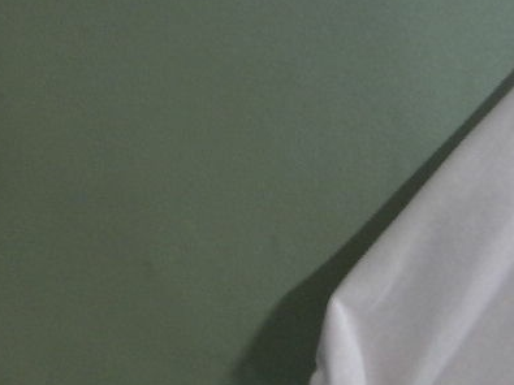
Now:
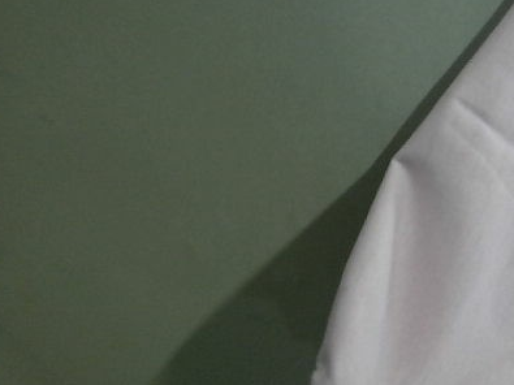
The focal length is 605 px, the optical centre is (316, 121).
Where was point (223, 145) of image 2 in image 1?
[153, 186]
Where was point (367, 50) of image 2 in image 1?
[342, 95]
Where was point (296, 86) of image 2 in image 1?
[251, 127]
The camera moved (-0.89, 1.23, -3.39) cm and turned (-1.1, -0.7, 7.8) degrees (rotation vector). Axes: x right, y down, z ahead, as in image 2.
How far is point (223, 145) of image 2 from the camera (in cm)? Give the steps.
Match in image 1: (153, 186)
Lens distortion: small
Corrected for the turn = (153, 186) rotated by (1.1, 0.7, -7.8) degrees = (171, 195)
Disparity in x = 171 - 223 = -52 px
Pixels from centre = 171 - 316 = -145 px
Depth = (focal length * move right - pixels from centre * move ahead) / disparity = (605 * (-0.89) - (-145) * (-3.39)) / (-52) = (-538.45 - 491.55) / (-52) = -1030 / (-52) = 19.8 cm
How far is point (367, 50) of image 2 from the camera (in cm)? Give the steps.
Match in image 1: (342, 95)
Lens distortion: small
Corrected for the turn = (342, 95) rotated by (1.1, 0.7, -7.8) degrees = (345, 80)
Disparity in y = 80 - 50 = 30 px
Pixels from centre = 80 - 121 = -41 px
Depth = (focal length * move down - pixels from centre * move ahead) / disparity = (605 * 1.23 - (-41) * (-3.39)) / 30 = (744.15 - 138.99) / 30 = 605.16 / 30 = 20.2 cm
